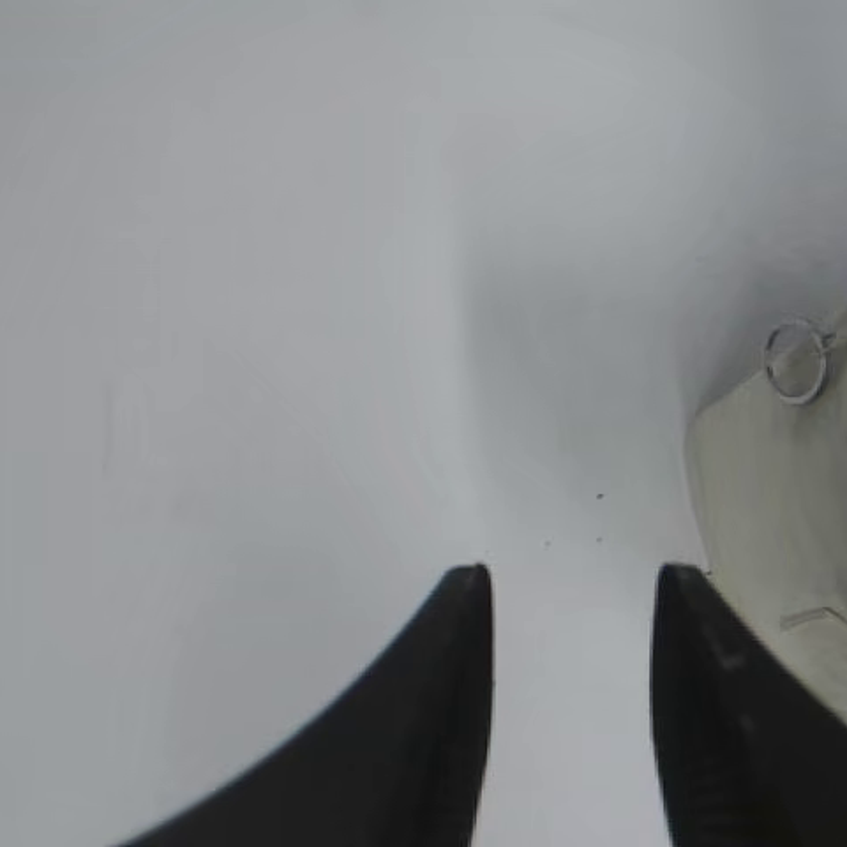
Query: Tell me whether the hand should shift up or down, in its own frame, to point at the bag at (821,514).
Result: Go down.
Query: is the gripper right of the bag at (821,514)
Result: nope
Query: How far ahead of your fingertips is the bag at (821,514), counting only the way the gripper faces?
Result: The bag at (821,514): 6 in.
